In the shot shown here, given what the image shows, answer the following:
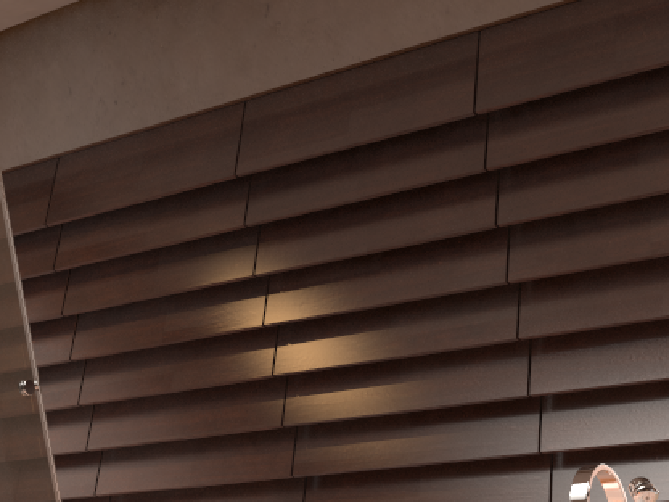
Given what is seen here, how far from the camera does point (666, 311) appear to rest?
14.9 ft

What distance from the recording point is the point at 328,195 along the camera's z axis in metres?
5.14

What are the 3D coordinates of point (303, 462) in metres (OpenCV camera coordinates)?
(-0.12, 0.78, 5.29)

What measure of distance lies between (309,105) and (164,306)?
102 centimetres

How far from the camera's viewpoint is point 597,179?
4669mm

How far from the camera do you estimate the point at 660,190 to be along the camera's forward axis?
4.53 metres

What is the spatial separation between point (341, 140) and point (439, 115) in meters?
0.39

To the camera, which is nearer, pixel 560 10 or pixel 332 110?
pixel 560 10

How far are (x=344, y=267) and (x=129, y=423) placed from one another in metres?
1.19

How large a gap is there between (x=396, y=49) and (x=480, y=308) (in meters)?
0.94

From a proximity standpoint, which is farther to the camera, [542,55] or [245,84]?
[245,84]

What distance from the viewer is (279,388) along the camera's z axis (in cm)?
538

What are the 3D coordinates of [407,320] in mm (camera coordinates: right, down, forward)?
(252, 246, 5070)

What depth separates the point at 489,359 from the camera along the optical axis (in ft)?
16.2

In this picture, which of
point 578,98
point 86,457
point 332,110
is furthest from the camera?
point 86,457

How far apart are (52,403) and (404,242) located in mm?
1810

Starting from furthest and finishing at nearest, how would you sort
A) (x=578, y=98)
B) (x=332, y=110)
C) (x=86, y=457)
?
1. (x=86, y=457)
2. (x=332, y=110)
3. (x=578, y=98)

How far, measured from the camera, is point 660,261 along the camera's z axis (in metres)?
4.64

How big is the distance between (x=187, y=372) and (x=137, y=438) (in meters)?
0.37

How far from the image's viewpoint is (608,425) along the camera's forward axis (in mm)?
4693

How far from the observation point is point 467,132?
492 cm

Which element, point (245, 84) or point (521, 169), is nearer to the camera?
point (521, 169)

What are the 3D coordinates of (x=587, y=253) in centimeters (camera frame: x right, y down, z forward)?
(80, 1, 468)
